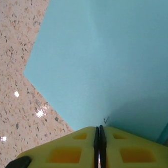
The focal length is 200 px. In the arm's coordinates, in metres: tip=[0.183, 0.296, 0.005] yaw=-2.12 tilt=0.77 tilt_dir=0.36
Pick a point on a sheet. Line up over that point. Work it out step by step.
Sheet: pixel (136, 42)
Going straight down, the gripper lands at: (103, 134)
Error right in the image ≈ 0.019 m
Error up in the image ≈ 0.043 m
Image right, in the arm's axes = (cos(yaw), sin(yaw)) = (cos(-2.12), sin(-2.12)) = (-0.522, -0.853)
Image up, in the arm's axes = (-sin(yaw), cos(yaw)) = (0.853, -0.522)
Move = error right × image right + error up × image up = 0.019 × (-0.522, -0.853) + 0.043 × (0.853, -0.522) = (0.027, -0.039) m
Goal = tip + move = (0.183, 0.296) + (0.027, -0.039) = (0.210, 0.257) m
Distance to move = √(0.027² + (-0.039)²) = 0.047 m
Already lined up (within 0.02 m)? 0.047 ≥ 0.02, so no
